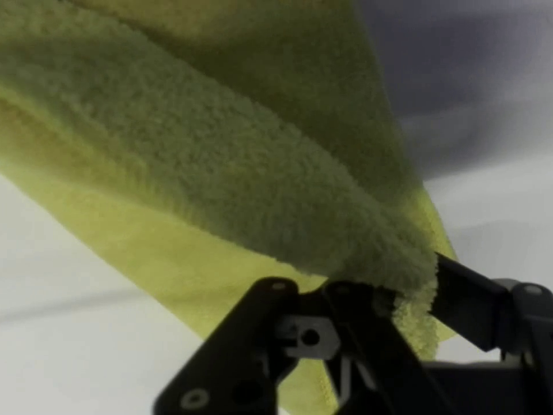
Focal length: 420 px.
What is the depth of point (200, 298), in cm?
19.4
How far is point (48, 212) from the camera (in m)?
0.160
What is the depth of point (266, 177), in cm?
13.2
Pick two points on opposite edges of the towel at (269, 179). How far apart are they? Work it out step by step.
Actual size ≈ 15.4 cm
Opposite edges: (9, 179), (417, 179)
Apparent size = 417 - 9 = 408 px
